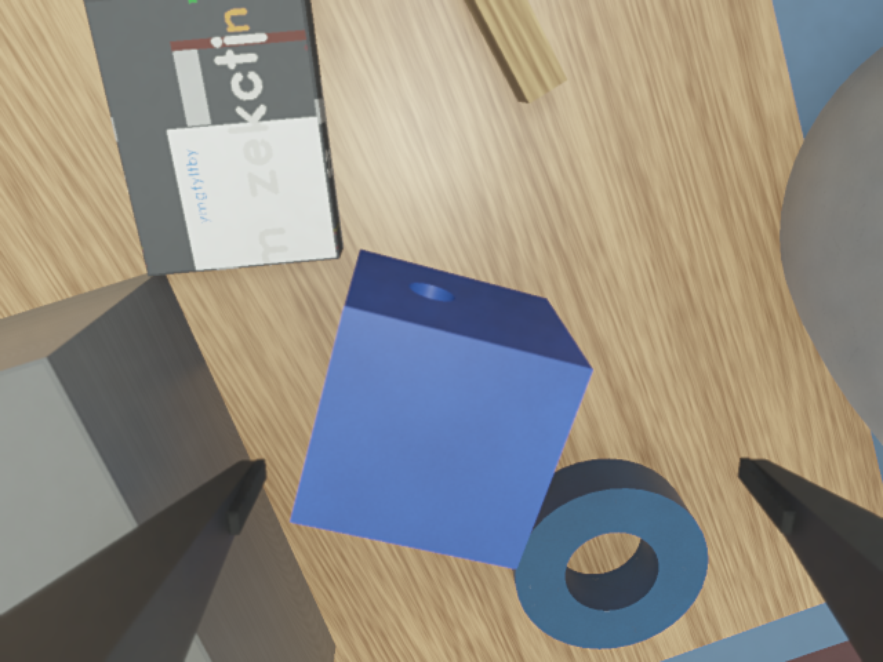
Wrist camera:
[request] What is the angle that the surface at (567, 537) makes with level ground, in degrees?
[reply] 0°
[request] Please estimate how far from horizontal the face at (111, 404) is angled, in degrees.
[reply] 90°
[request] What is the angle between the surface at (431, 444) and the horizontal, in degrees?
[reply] 0°
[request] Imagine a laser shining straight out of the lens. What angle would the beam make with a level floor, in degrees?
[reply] 70°
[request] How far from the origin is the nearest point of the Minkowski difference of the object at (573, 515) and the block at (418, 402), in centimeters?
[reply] 1.9 cm
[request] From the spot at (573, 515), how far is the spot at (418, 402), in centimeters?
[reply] 8.8 cm
